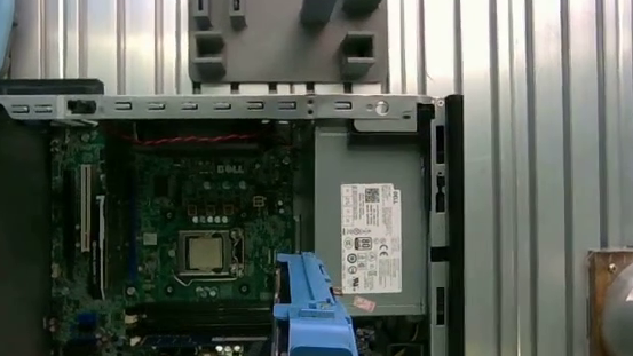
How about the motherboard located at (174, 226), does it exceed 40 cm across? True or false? false
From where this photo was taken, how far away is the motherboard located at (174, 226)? about 45.6 cm
